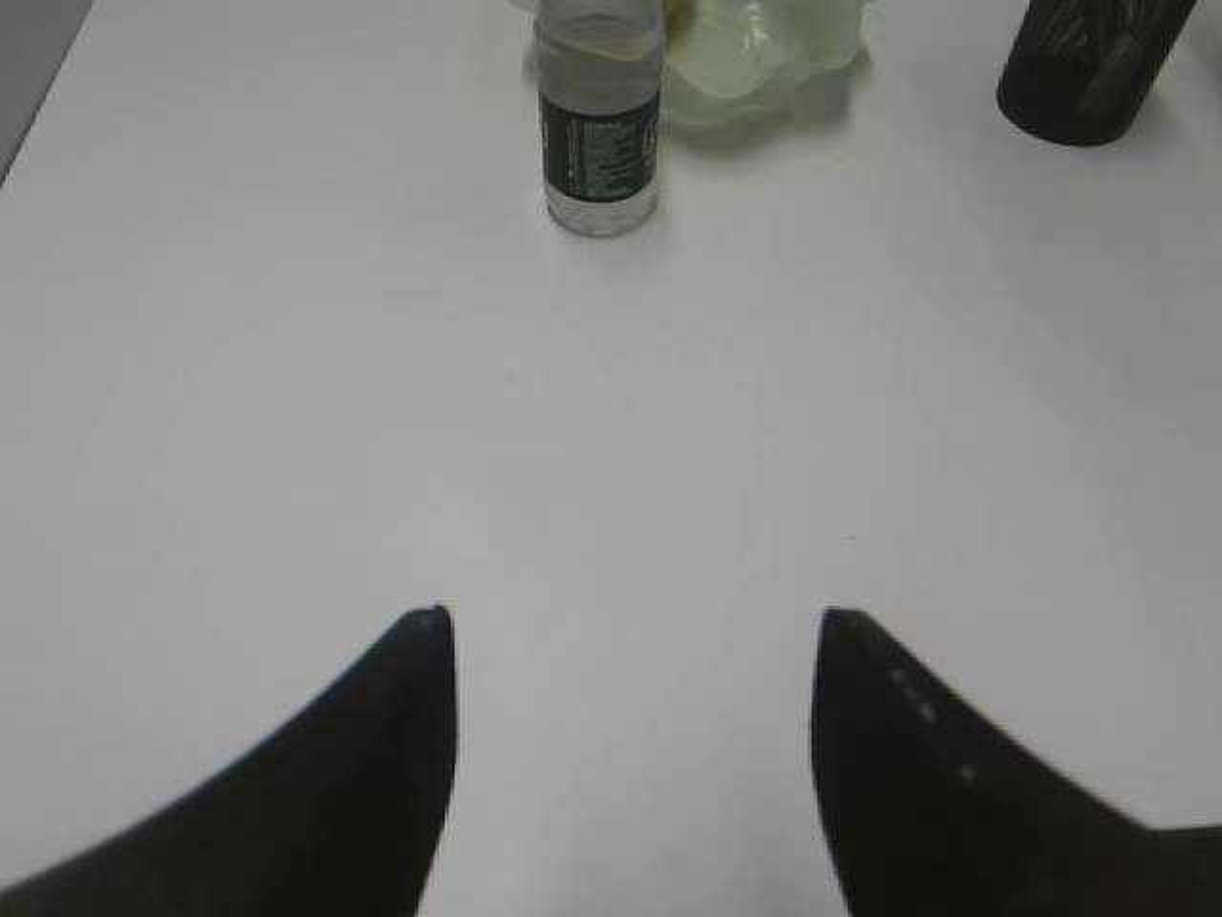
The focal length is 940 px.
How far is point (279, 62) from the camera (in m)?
0.58
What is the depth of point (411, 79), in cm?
56.7
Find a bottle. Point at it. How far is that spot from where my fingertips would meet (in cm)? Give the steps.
Where the fingertips would meet: pixel (628, 673), depth ~ 12.0 cm
Bottle: pixel (600, 48), depth ~ 41.0 cm
Ahead = object depth - fingertip depth = 41.0 - 12.0 = 29.0 cm
Right of the fingertips ~ -0.7 cm
Down from the fingertips ~ -19.6 cm
Distance = sqrt(ahead**2 + right**2 + down**2) = sqrt(29.0**2 + (-0.7)**2 + (-19.6)**2) = 35.0 cm
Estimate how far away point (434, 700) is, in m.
0.11
